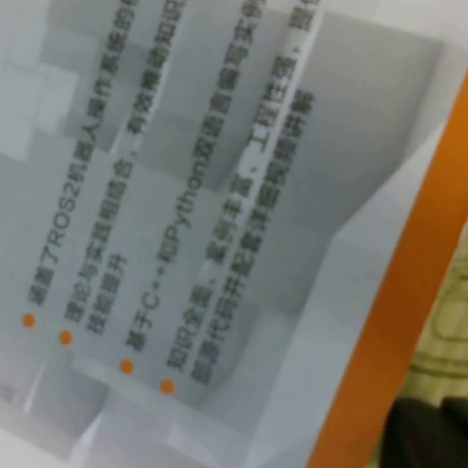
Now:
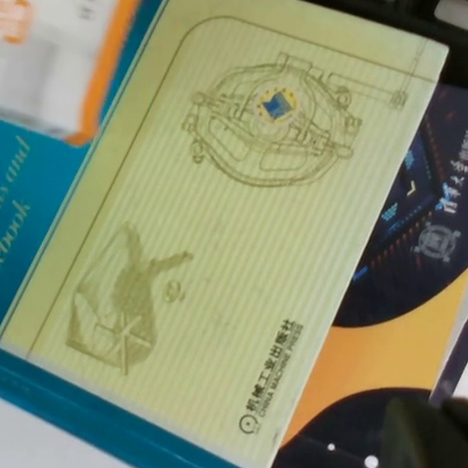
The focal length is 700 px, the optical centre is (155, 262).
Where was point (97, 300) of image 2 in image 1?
out of view
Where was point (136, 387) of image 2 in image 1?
out of view
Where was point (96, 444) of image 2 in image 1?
out of view
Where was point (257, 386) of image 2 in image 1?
out of view
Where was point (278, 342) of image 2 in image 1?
out of view
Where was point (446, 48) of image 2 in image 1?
out of view
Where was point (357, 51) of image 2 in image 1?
out of view
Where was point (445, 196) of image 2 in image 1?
out of view
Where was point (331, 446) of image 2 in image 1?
out of view
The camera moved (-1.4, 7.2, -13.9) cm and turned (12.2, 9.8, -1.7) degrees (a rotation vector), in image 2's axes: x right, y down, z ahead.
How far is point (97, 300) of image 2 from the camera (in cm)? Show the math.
Same point in image 1: out of view, so can't triangulate
Depth by eye ≈ 26.4 cm
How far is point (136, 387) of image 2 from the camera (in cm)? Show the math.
Same point in image 1: out of view, so can't triangulate
Depth by eye ≈ 25.5 cm
